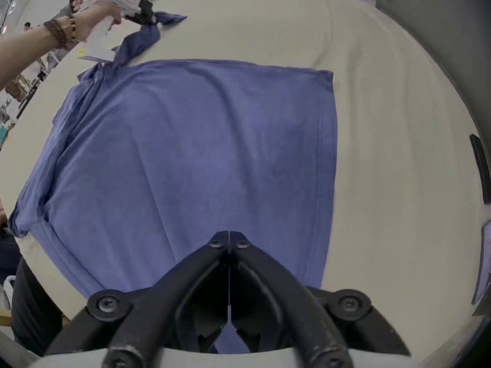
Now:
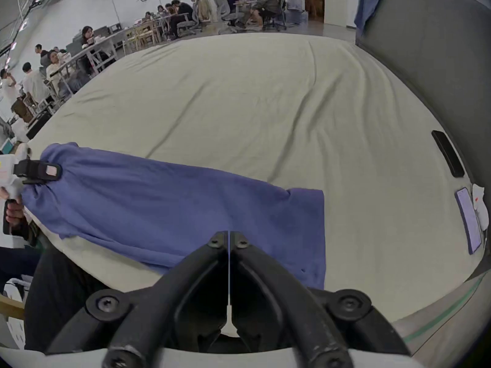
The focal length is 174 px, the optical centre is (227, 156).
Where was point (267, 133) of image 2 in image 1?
[250, 117]
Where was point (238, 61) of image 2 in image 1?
[228, 10]
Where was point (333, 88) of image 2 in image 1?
[359, 51]
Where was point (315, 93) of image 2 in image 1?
[334, 54]
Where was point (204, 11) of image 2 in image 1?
out of view
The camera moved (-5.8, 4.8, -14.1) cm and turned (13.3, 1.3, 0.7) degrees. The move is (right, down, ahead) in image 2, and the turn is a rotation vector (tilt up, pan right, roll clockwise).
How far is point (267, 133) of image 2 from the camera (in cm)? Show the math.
Match in image 1: (250, 117)
Lens distortion: small
With the camera's turn undone = (250, 117) rotated by (-13.3, -1.3, -0.7) degrees = (245, 158)
Shift in y = 158 - 133 = 25 px
Pixels from centre = 158 - 156 = 2 px
Depth = (focal length × move down - pixels from centre × move ahead) / shift = (174 × 4.8 - 2 × (-14.1)) / 25 = (835.2 - (-28.2)) / 25 = 863.4 / 25 = 34.5 cm
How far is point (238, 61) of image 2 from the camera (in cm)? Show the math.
Match in image 1: (228, 10)
Lens distortion: too large to triangulate
Depth ≈ 63.4 cm
